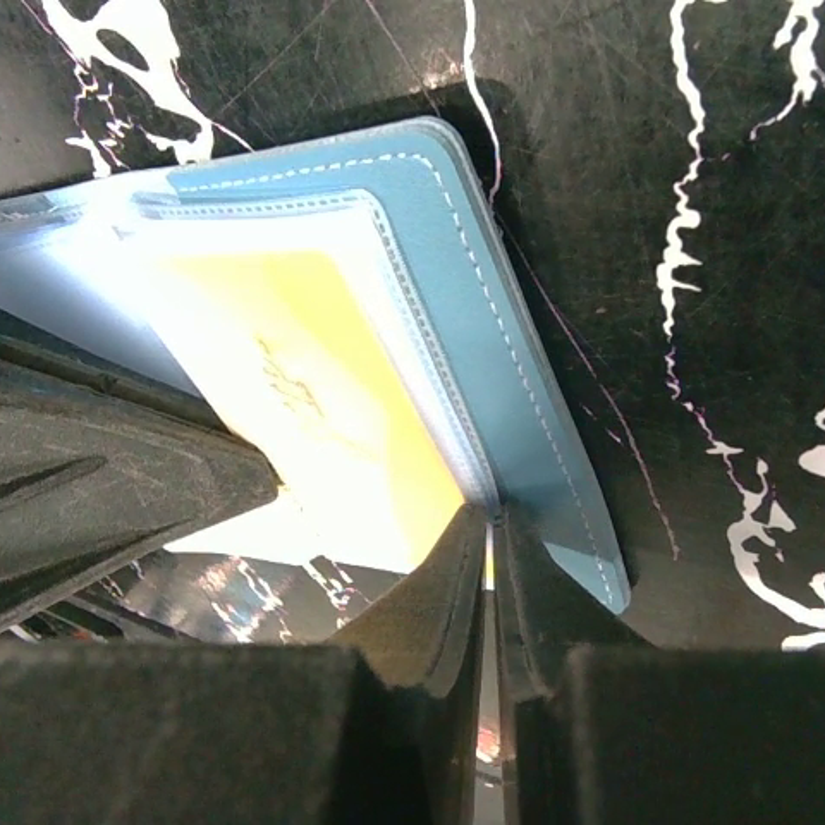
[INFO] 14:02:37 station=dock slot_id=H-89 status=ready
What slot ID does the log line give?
H-89
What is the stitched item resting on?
It is resting on a black surface with white marble-like veins.
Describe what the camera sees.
Dark gripper fingers reach in from the left and bottom of the view toward a blue stitched holder with a clear sleeve. A yellow and white piece of paper or card sits in the holder, partly washed out by bright light. The surface below is black with white marble-like veins.
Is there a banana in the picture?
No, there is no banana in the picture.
